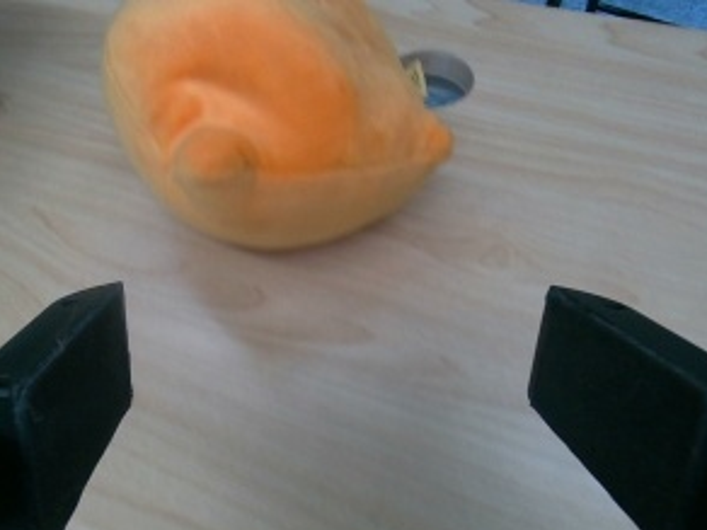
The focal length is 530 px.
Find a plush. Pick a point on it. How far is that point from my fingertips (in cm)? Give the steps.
Where the fingertips would meet: pixel (319, 320), depth ≈ 11.2 cm
Plush: pixel (284, 136), depth ≈ 17.5 cm
Forward = object depth − fingertip depth = 17.5 − 11.2 = 6.3 cm
Right of the fingertips ≈ -0.7 cm
Down from the fingertips ≈ -5.8 cm
Straight-line distance = √(forward² + right² + down²) = √(6.3² + (-0.7)² + (-5.8)²) = 8.6 cm
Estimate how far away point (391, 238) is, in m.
0.246
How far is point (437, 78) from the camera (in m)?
0.300
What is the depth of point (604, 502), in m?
0.182
